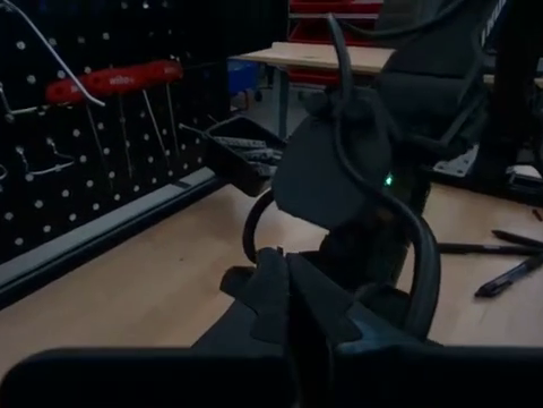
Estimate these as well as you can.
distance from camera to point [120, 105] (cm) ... 44.2
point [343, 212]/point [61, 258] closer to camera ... point [343, 212]
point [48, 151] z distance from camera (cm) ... 38.3
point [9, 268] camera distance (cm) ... 38.4
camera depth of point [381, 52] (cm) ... 221.8
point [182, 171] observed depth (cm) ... 56.4
